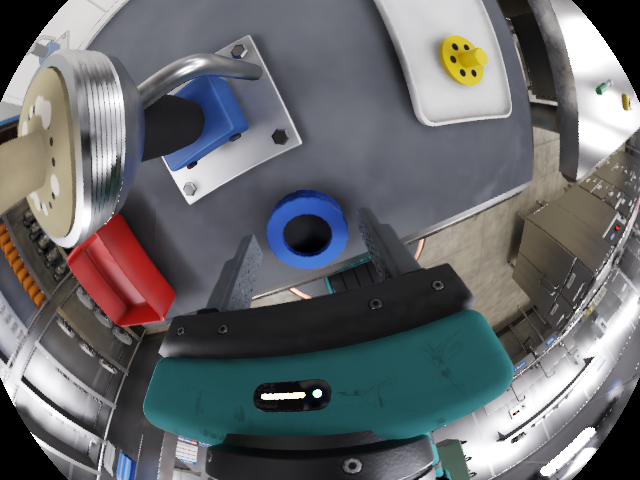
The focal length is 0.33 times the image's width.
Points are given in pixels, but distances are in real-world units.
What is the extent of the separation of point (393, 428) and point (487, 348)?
0.095 ft

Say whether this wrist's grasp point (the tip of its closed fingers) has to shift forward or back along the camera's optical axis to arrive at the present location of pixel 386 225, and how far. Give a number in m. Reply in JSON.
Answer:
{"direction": "back", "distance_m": 0.036}

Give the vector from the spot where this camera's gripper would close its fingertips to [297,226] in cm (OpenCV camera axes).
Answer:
(-0.8, -0.5, 1.2)

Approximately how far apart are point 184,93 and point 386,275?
13.9cm

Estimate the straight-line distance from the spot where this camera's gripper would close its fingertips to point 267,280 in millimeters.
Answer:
71

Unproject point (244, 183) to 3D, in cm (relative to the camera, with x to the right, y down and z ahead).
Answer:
(-5.5, -4.1, 14.3)

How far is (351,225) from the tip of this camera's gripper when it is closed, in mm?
39

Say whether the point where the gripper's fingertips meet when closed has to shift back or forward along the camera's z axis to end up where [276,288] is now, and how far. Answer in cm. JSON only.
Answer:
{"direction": "forward", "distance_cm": 5.0}

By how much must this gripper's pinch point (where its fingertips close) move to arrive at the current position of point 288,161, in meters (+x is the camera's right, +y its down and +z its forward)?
(-0.012, -0.049, -0.014)

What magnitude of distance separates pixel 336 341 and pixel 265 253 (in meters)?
0.14

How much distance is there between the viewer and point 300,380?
4.2cm

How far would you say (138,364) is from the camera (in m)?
1.29

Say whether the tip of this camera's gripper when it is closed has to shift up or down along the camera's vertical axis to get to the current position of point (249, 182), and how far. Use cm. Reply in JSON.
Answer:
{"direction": "up", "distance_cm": 3.7}

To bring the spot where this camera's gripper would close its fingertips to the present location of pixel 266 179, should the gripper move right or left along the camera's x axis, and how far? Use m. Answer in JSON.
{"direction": "left", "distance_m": 0.029}

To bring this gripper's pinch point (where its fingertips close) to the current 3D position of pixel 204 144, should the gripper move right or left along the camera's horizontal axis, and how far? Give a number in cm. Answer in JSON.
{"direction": "left", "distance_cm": 5.1}

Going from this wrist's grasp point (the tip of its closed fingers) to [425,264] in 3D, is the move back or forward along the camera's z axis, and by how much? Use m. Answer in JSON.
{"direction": "forward", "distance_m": 1.184}

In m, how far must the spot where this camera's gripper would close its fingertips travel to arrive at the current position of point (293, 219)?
0.02

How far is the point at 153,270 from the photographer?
167 millimetres

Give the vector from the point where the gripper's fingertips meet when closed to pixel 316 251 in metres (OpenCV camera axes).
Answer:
(0.007, 0.015, 0.026)

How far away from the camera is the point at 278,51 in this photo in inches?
3.78
